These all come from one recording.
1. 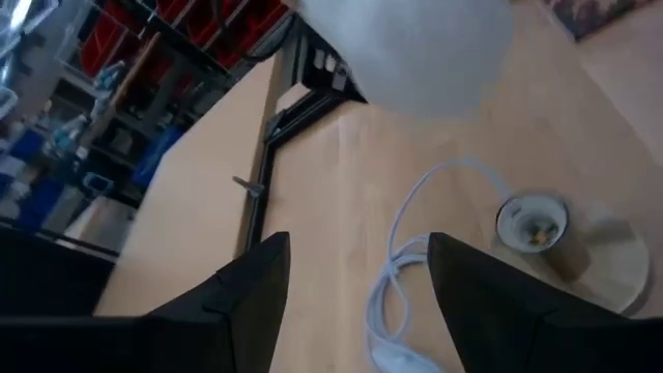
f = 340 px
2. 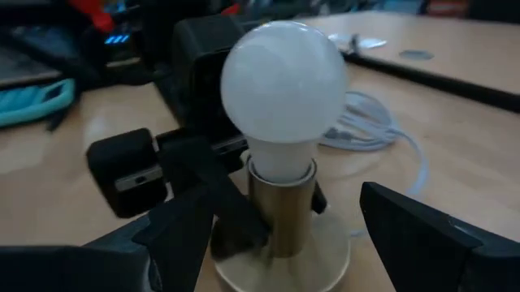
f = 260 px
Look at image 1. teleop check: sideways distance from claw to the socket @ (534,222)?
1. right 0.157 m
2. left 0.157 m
1
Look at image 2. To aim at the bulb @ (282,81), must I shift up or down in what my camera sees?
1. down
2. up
2
